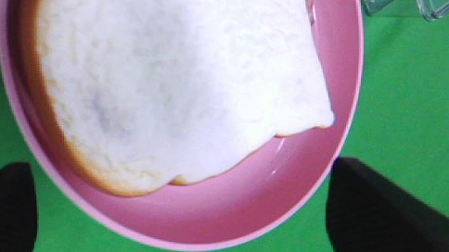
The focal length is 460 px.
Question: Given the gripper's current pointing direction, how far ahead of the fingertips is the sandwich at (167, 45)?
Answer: 0.071 metres

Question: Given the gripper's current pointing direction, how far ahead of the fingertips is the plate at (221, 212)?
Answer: 0.098 metres

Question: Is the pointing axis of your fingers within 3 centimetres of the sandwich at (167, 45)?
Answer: Yes

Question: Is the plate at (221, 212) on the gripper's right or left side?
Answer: Right

